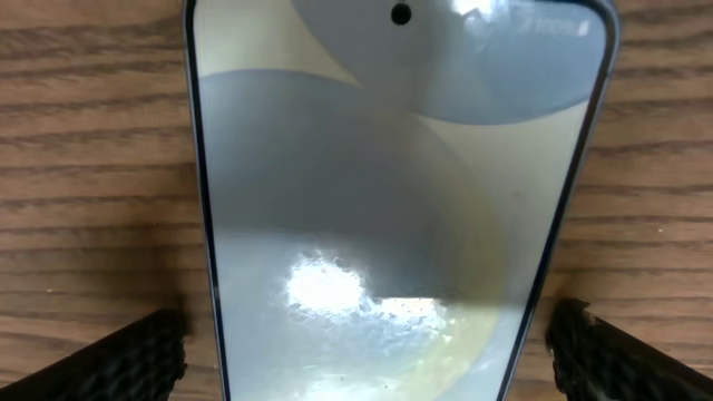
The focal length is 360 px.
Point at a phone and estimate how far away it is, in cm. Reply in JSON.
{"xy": [394, 113], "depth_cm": 7.1}
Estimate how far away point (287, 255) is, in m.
0.085
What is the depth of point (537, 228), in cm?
8.0
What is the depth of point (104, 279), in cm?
9.2
